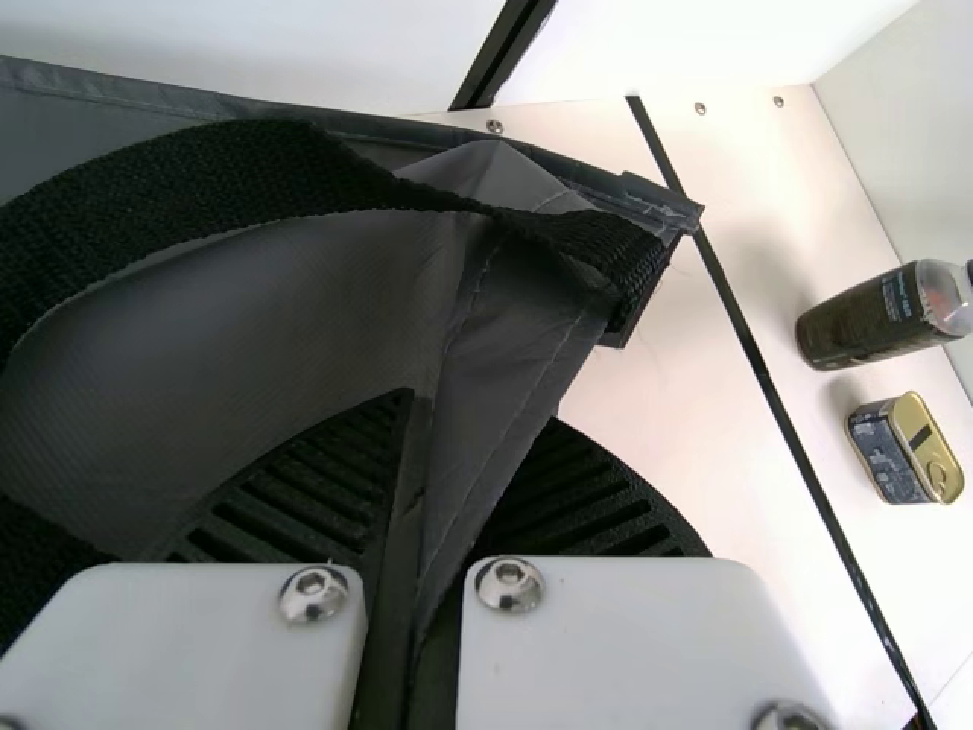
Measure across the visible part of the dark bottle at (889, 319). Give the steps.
True span ≈ 6.7 cm
Edge pixels: (878, 277), (899, 353)
Apparent span = √((899 - 878)² + (353 - 277)²) = 79 px
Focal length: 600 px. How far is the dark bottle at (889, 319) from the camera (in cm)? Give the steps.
Distance from the camera = focal length × true span / apparent span = 600 × 6.7 / 79 = 50.9 cm
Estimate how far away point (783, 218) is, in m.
0.619
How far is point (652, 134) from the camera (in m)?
0.569
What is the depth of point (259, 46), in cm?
33.9
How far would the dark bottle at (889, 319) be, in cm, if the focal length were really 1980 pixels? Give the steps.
Distance from the camera = focal length × true span / apparent span = 1980 × 6.7 / 79 = 167.9 cm
